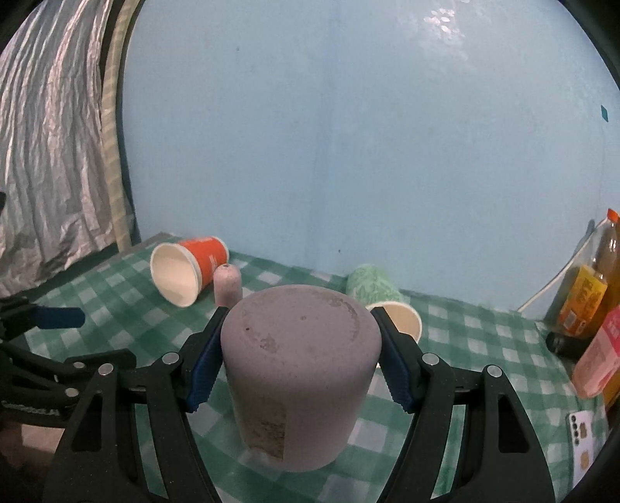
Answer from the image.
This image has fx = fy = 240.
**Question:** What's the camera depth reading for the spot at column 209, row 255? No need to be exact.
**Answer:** ~31 centimetres.

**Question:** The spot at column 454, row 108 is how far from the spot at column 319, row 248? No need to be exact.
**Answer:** ~31 centimetres.

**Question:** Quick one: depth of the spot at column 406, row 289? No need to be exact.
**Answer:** ~37 centimetres.

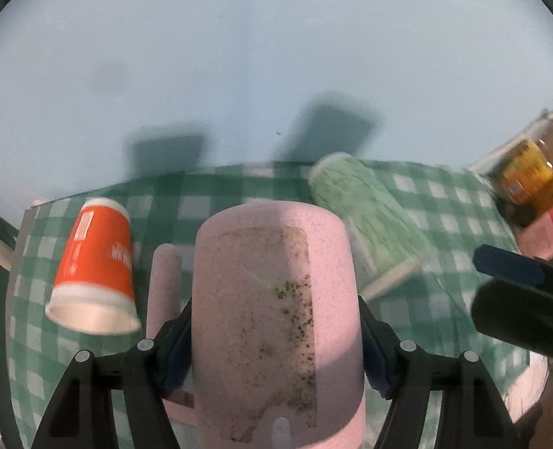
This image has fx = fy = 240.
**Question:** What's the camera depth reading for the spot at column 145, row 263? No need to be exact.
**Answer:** ~21 centimetres.

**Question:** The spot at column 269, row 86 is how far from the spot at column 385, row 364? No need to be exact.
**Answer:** ~22 centimetres.

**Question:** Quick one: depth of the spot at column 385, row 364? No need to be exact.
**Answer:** ~6 centimetres.

